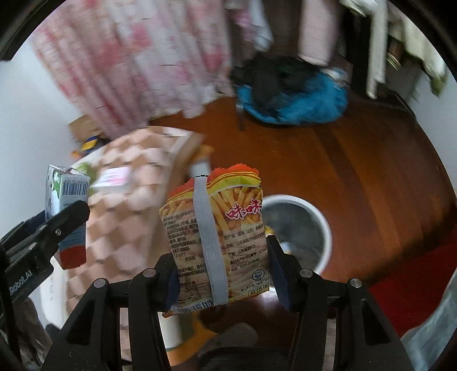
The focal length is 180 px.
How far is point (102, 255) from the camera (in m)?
0.284
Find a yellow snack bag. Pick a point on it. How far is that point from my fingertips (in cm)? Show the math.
Where the fingertips would meet: at (228, 242), depth: about 12.9 cm
Yellow snack bag: at (211, 217), depth: about 9.0 cm
Ahead = object depth - fingertip depth = 9.0 - 12.9 = -3.9 cm
Right of the fingertips: about -0.9 cm
Down from the fingertips: about -2.5 cm
Distance = sqrt(ahead^2 + right^2 + down^2) = sqrt((-3.9)^2 + (-0.9)^2 + (-2.5)^2) = 4.7 cm
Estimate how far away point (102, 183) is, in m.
0.319
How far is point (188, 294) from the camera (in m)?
0.087
